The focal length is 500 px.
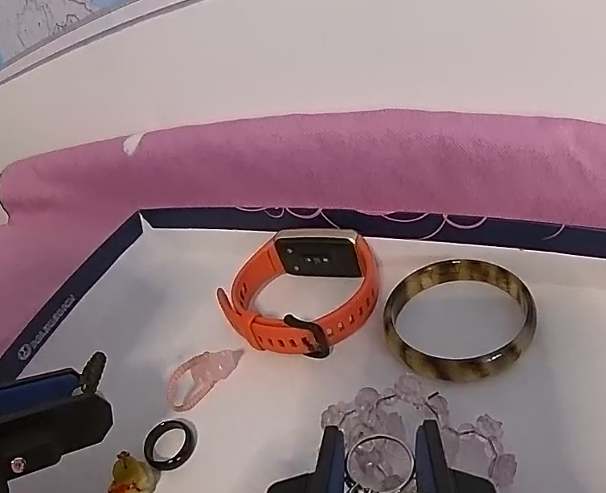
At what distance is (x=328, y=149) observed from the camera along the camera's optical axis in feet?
0.991

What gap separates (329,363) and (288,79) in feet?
0.651

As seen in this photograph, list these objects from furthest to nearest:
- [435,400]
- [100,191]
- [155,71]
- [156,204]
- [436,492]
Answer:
1. [100,191]
2. [156,204]
3. [155,71]
4. [435,400]
5. [436,492]

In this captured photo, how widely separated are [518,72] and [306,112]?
0.139 m

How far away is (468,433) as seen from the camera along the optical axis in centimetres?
14.5

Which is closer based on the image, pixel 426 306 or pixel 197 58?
pixel 426 306

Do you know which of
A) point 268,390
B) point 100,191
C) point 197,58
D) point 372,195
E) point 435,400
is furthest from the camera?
point 100,191

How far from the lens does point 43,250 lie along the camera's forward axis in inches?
15.25

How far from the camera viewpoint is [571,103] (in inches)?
9.10

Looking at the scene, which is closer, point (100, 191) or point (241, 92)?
point (241, 92)

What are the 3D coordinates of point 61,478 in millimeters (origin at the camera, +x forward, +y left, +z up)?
(182, 111, -96)

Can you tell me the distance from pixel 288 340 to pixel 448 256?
3.11 inches

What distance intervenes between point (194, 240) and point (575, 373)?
21.4 cm

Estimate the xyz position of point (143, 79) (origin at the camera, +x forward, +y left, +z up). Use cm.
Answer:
(37.2, 13.2, 13.8)

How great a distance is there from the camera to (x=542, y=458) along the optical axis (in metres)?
0.134

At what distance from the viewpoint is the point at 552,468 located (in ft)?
0.427

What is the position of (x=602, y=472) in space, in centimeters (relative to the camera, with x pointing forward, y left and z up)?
(12.3, -9.4, -7.0)

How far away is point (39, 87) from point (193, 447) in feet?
1.405

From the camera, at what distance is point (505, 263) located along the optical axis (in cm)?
19.8

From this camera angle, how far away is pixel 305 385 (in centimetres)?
18.9

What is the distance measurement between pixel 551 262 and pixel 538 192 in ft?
0.230

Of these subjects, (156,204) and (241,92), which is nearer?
(241,92)

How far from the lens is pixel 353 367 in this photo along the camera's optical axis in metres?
0.188
